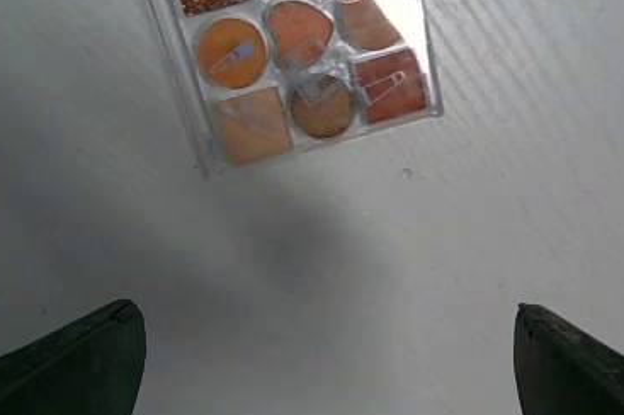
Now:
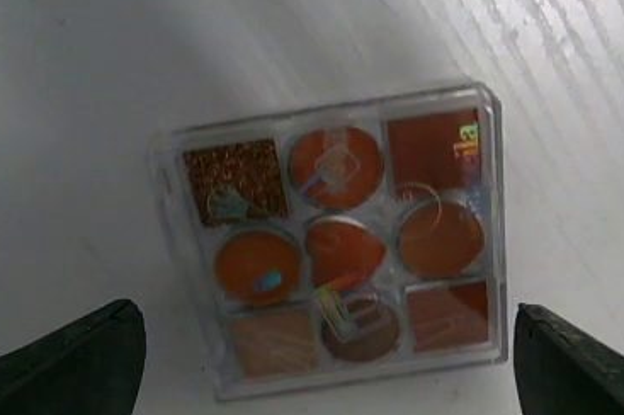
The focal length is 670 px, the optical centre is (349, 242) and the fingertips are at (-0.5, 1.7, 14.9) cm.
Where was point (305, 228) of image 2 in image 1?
[267, 8]
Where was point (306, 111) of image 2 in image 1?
out of view
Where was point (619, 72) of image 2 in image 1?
out of view
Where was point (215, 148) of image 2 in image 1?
out of view
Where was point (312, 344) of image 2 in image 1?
[284, 122]
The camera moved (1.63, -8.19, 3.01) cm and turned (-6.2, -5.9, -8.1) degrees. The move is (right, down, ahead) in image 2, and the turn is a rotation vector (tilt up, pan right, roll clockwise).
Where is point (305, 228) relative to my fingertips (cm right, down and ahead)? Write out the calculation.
In image 1: (267, 8)
Lens distortion: small
Corrected for the turn = (267, 8) rotated by (6.2, 5.9, 8.1) degrees = (374, -80)
Shift in y = -80 − 228 = -308 px
Pixels from centre = -80 − 242 = -322 px
Depth = (focal length × move down − pixels from centre × move ahead) ÷ shift = (670 × (-8.19) − (-322) × 3.01) ÷ (-308) = (-5487.3 − (-969.22)) ÷ (-308) = -4518.08 ÷ (-308) = 14.7 cm
Right of the camera = (x − centre x) × depth ÷ focal length = (305 − 349) × 14.7 ÷ 670 = -1.0 cm
Down from the camera = (y − centre y) × depth ÷ focal length = (228 − 242) × 14.7 ÷ 670 = -0.3 cm
From the fingertips = (right, down, depth) − fingertips = (-1.0, -0.3, 14.7) − (-0.5, 1.7, 14.9) = (-0.5, -2.0, -0.2) cm
Between the fingers? maybe
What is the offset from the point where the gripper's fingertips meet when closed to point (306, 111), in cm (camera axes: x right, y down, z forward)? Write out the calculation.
In image 1: out of view, so can't triangulate
Estimated depth ≈ 13.6 cm
Right of the camera = (x − centre x) × depth ÷ focal length = (306 − 349) × 13.6 ÷ 670 = -0.9 cm
Down from the camera = (y − centre y) × depth ÷ focal length = (111 − 242) × 13.6 ÷ 670 = -2.7 cm
From the fingertips = (right, down, depth) − fingertips = (-0.9, -2.7, 13.6) − (-0.5, 1.7, 14.9) = (-0.4, -4.4, -1.3) cm
Between the fingers? no
